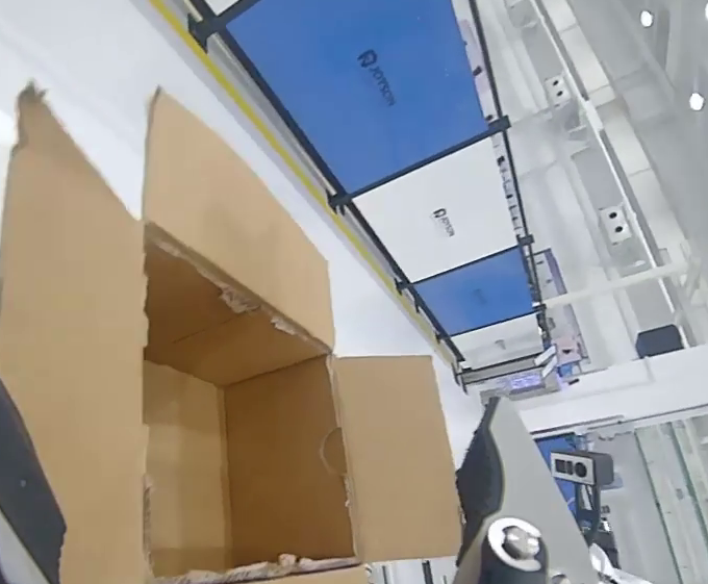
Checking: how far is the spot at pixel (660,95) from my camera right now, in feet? Approx. 22.5ft.
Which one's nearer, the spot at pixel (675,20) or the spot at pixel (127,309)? The spot at pixel (127,309).
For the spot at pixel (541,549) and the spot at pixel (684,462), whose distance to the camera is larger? The spot at pixel (684,462).
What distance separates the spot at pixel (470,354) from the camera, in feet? Approx. 19.2ft.
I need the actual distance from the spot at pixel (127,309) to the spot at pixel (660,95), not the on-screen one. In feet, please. Approx. 25.9ft.
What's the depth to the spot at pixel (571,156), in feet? Approx. 21.0ft.
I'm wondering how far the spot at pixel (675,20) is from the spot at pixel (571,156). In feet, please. Approx. 6.2ft.
